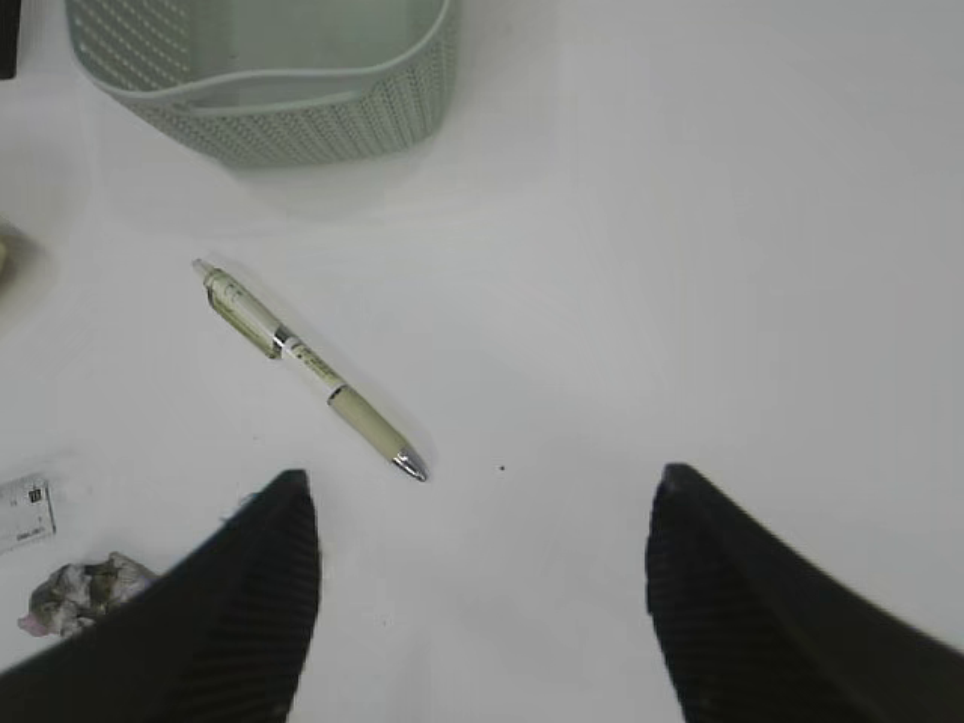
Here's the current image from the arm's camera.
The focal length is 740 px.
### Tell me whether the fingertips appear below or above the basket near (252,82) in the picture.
Below

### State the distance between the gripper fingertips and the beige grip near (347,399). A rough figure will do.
21cm

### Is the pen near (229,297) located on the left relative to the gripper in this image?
Yes

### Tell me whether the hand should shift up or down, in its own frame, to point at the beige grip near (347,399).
Down

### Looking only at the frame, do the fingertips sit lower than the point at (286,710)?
No

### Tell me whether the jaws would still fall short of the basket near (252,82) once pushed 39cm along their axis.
No

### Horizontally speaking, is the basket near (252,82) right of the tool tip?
No

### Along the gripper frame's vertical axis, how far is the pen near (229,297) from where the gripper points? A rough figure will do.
5cm down

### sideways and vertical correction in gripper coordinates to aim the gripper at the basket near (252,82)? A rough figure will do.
8cm left, then 5cm up

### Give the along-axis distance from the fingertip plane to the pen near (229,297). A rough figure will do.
22cm

